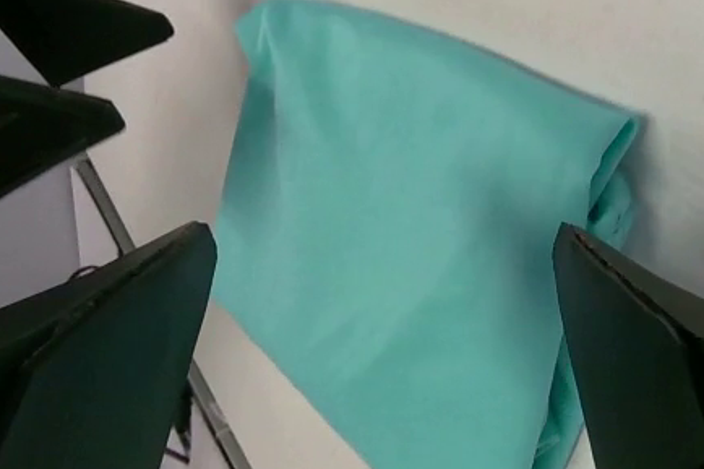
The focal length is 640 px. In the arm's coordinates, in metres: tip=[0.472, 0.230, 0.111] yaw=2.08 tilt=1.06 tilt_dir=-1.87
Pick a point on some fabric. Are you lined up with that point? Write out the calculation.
Fabric: pixel (407, 167)
Where the gripper would land if lowered straight down: (580, 190)
Gap right in the picture ~ -0.079 m
Gap up in the picture ~ -0.005 m (as if seen from straight overhead; perspective puts the point's pixel above the landing spot)
Picture right, in the arm's axes = (cos(yaw), sin(yaw)) = (cos(2.08), sin(2.08)) = (-0.487, 0.873)
Picture up, in the arm's axes = (-sin(yaw), cos(yaw)) = (-0.873, -0.487)
Move = gap right * picture right + gap up * picture up = -0.079 * (-0.487, 0.873) + (-0.005) * (-0.873, -0.487) = (0.043, -0.067) m
New position = tip + move = (0.472, 0.230) + (0.043, -0.067) = (0.515, 0.163) m
Distance to move = sqrt(0.043**2 + (-0.067)**2) = 0.080 m
Lined up (within 0.02 m)? 0.080 >= 0.02, so no
